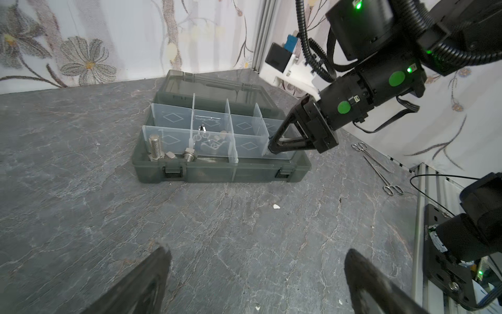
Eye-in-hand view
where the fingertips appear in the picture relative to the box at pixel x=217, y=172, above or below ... Below.
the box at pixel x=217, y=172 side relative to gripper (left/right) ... Left.
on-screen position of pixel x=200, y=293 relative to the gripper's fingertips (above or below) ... Below.
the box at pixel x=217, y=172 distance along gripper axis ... 17.9 centimeters.
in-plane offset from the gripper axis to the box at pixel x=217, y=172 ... 6.2 centimeters to the left, 6.5 centimeters down.
